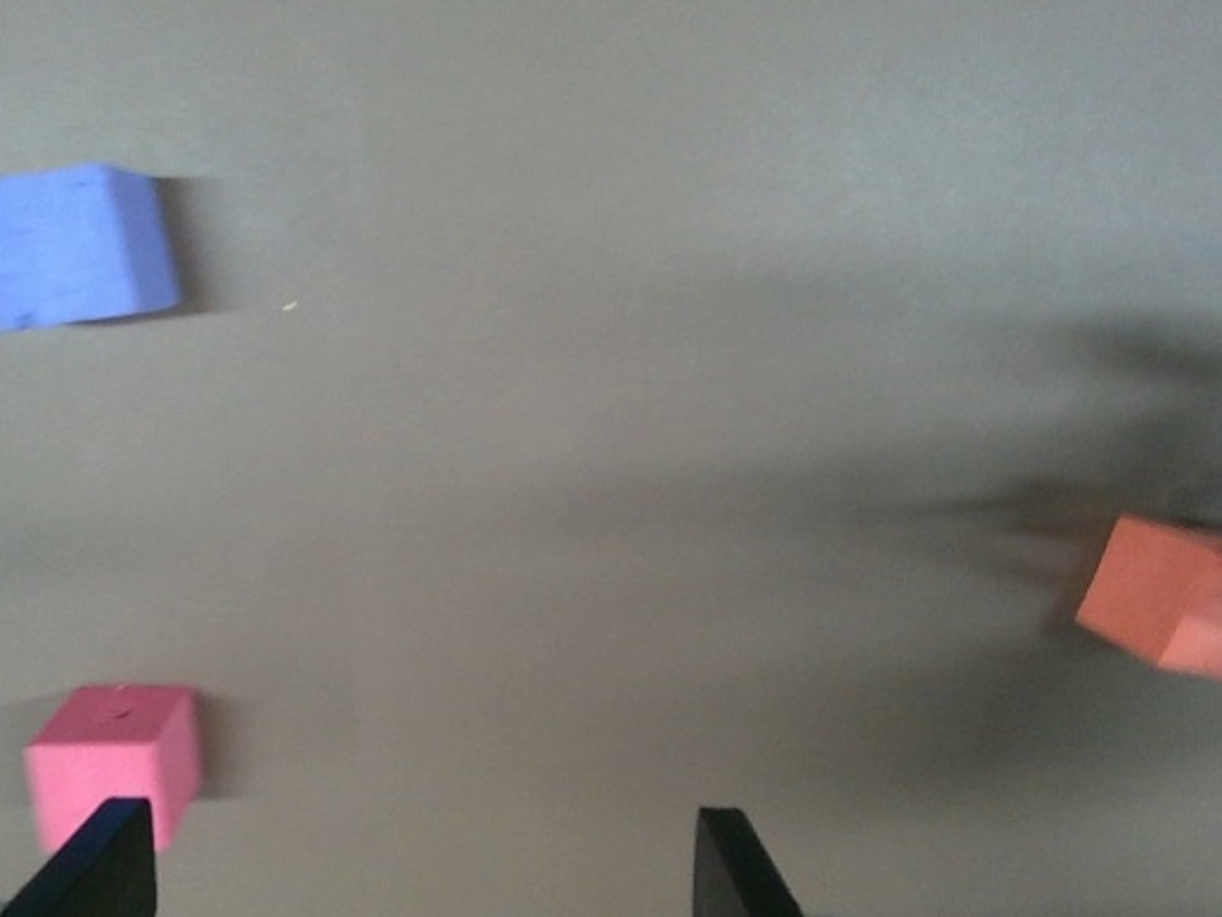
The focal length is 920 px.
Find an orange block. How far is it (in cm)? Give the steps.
Location: (1163, 595)
Edge pixels: (1151, 661), (1175, 526)
Apparent span = √((1175 − 1151)² + (661 − 526)²) = 137 px
Actual span ≈ 6.7 cm
Depth = focal length × actual span ÷ apparent span = 920 × 6.7 ÷ 137 = 45.0 cm
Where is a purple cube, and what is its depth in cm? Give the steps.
Location: (69, 245)
Edge pixels: (57, 168), (81, 323)
Apparent span = √((81 − 57)² + (323 − 168)²) = 157 px
Actual span ≈ 6.0 cm
Depth = focal length × actual span ÷ apparent span = 920 × 6.0 ÷ 157 = 35.2 cm
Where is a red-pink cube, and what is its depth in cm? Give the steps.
Location: (114, 764)
Edge pixels: (24, 768), (202, 768)
Apparent span = 202 − 24 = 178 px
Actual span ≈ 9.0 cm
Depth = focal length × actual span ÷ apparent span = 920 × 9.0 ÷ 178 = 46.5 cm
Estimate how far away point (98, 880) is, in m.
0.129
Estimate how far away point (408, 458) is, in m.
0.453
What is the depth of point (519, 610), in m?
0.477
